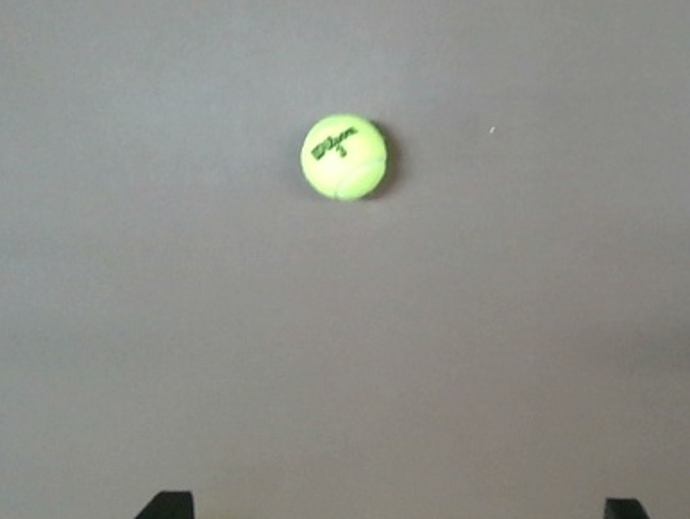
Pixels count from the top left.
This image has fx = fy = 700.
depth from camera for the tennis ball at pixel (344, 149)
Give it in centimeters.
54.3
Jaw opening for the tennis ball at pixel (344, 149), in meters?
0.069
